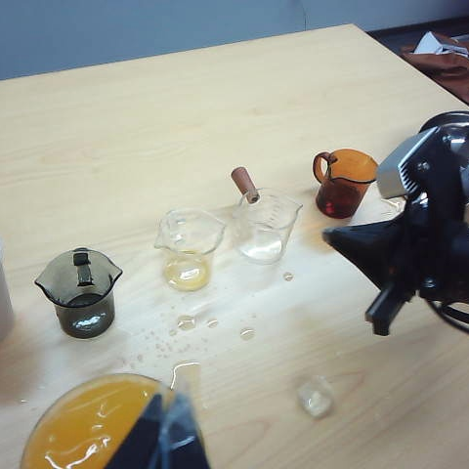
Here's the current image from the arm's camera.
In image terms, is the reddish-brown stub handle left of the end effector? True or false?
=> False.
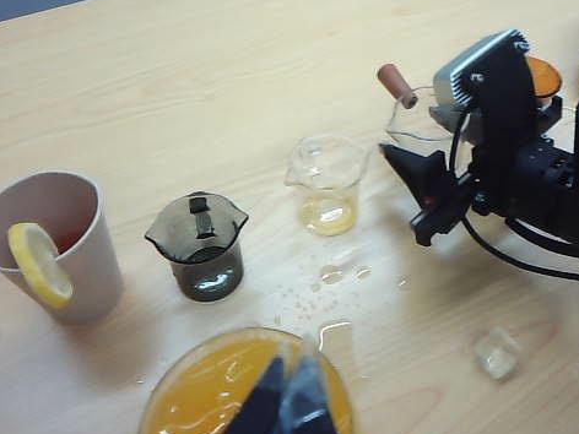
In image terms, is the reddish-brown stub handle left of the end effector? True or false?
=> False.
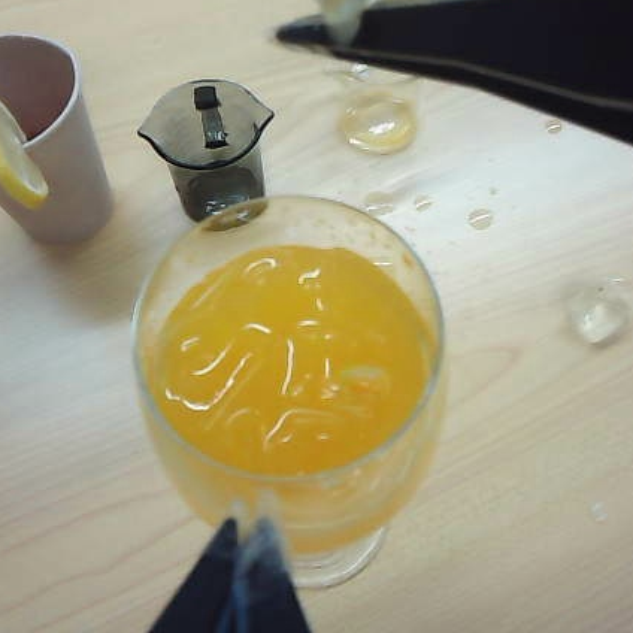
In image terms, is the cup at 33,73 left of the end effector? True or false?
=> True.
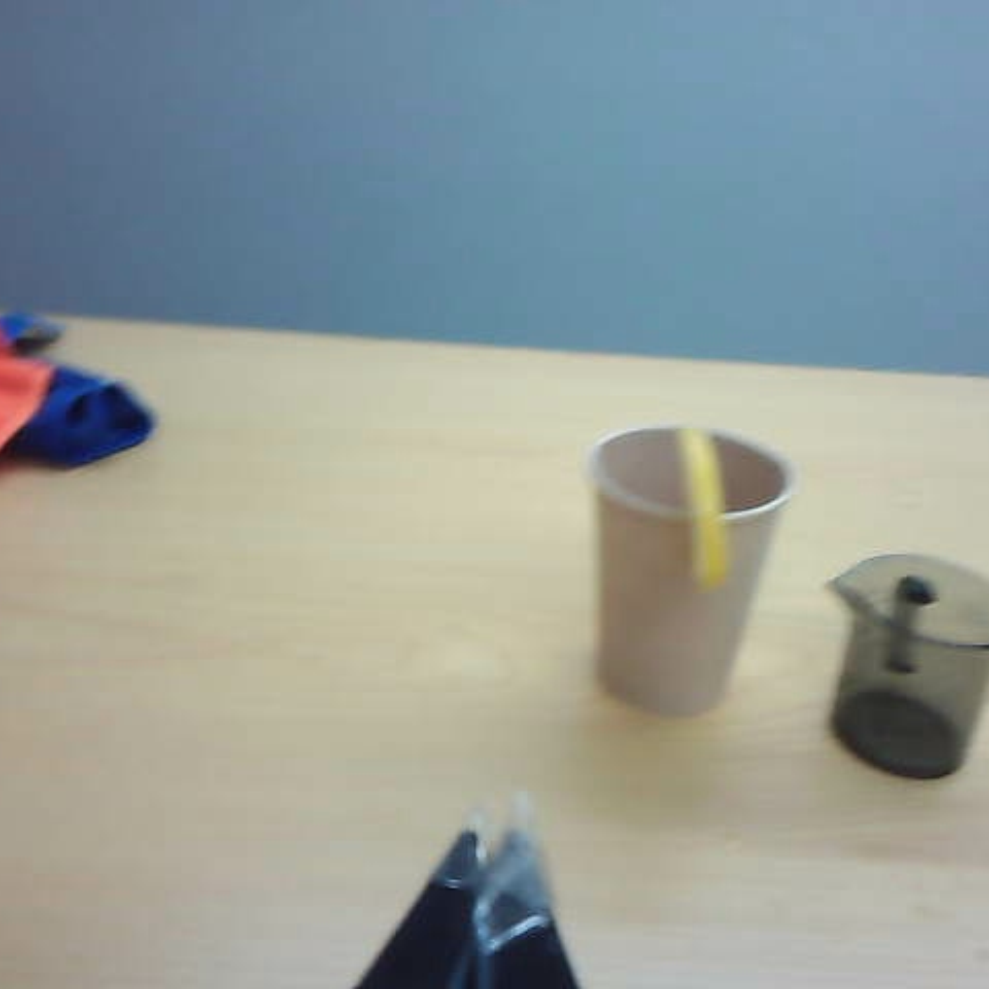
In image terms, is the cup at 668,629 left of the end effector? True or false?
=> False.
